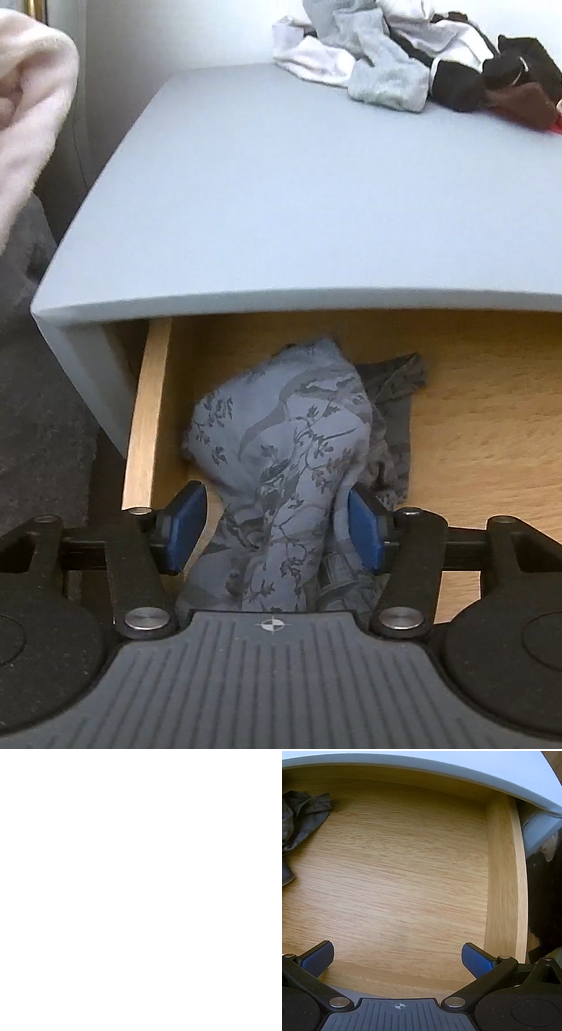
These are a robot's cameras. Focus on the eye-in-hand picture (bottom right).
Looking at this photo, what's the depth of the surface at (x=404, y=852)? Use a full sentence. Answer: Seen from the camera, the surface at (x=404, y=852) lies at a depth of 23.7 centimetres.
Which is nearer to us in this shot, the surface at (x=344, y=885) or the surface at (x=522, y=978)? Use a full sentence. Answer: Of the surface at (x=522, y=978) and the surface at (x=344, y=885), the one nearer the lens is the surface at (x=522, y=978).
I'd like the distance from the camera to the surface at (x=327, y=878). Tell me briefly. Answer: The surface at (x=327, y=878) is at a depth of 21.6 centimetres.
the depth at the surface at (x=322, y=922)? Tell me briefly. Answer: The surface at (x=322, y=922) sits 20.0 centimetres from the camera.
